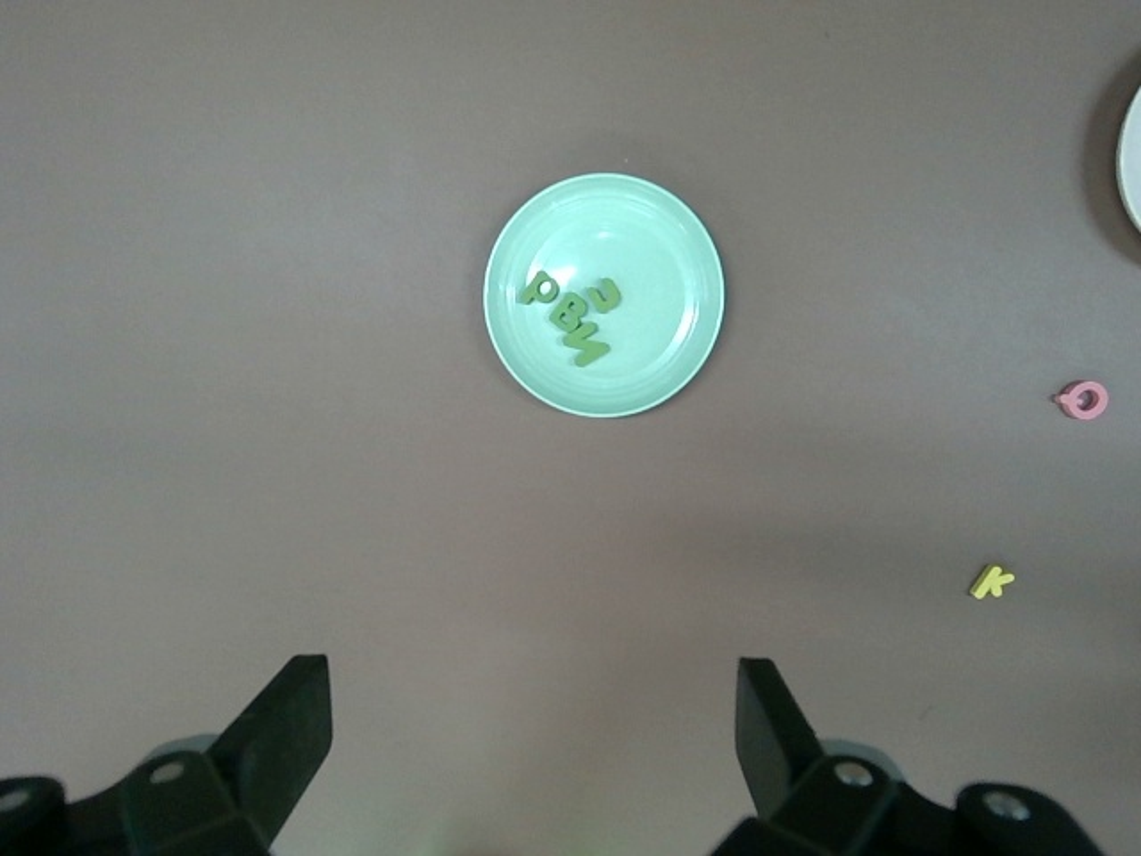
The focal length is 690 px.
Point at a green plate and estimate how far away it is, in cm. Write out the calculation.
Pixel: (603, 286)
Opposite edges: (604, 173), (604, 416)
Span in pixels = 416 − 173 = 243 px
True span ≈ 19.9 cm
Depth = focal length × true span ÷ span in pixels = 690 × 19.9 ÷ 243 = 56.5 cm
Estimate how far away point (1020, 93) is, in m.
0.556
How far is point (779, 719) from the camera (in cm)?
12.2
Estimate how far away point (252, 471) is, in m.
0.639
